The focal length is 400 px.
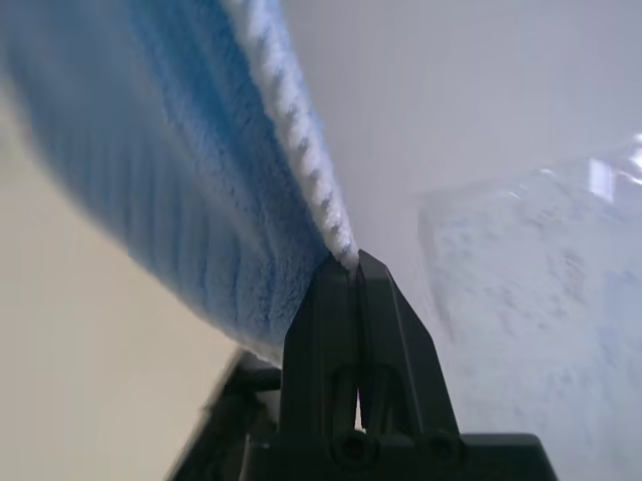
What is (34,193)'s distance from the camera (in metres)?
0.28
